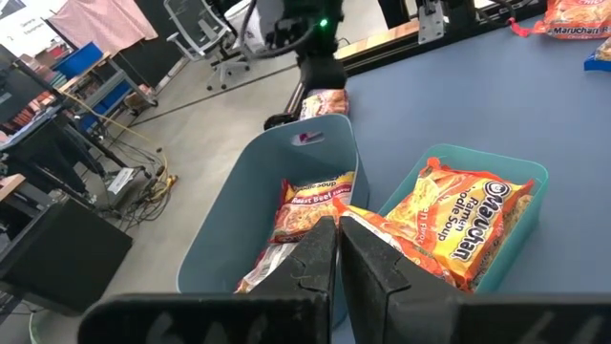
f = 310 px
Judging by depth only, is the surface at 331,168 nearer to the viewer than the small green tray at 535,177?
No

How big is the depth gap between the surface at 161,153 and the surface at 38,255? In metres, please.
1.50

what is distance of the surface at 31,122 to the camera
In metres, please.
2.56

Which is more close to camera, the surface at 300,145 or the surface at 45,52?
surface at 300,145

